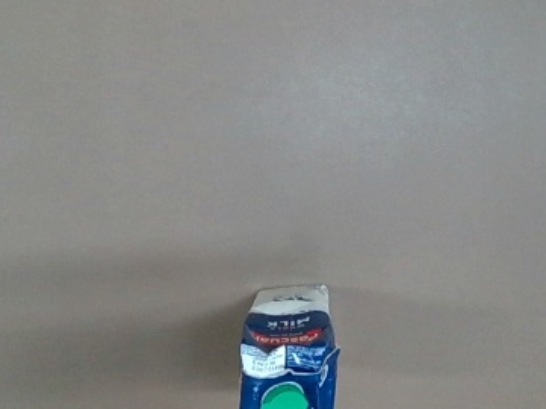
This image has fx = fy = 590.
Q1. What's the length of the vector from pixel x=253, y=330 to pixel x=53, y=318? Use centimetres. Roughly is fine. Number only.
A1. 27

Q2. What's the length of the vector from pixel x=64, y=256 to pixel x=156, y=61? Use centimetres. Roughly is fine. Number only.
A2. 22

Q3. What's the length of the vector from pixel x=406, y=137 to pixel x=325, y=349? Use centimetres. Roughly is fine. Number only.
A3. 27

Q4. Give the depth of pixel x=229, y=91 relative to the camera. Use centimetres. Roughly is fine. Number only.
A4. 60

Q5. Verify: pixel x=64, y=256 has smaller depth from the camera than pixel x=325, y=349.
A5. no

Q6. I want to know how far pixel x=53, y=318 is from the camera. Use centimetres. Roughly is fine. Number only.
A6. 62

